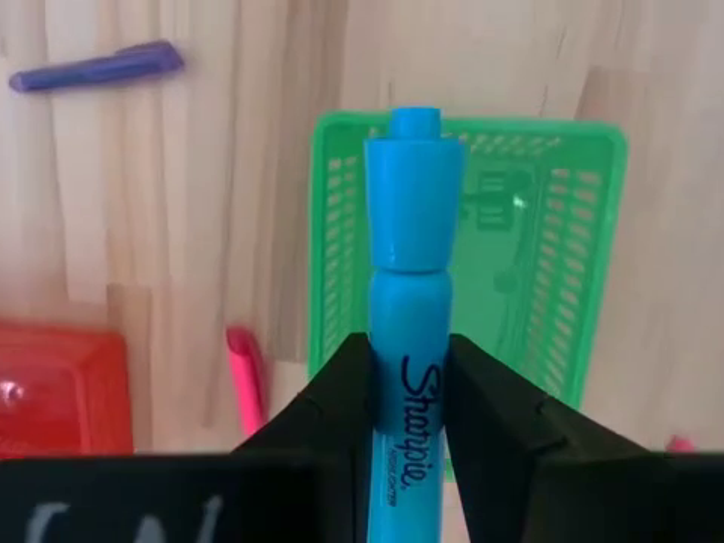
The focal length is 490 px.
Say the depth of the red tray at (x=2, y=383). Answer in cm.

28.8

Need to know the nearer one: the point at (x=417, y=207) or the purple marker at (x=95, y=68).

point at (x=417, y=207)

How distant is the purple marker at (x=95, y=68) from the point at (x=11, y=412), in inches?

8.3

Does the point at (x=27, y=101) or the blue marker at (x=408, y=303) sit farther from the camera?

point at (x=27, y=101)

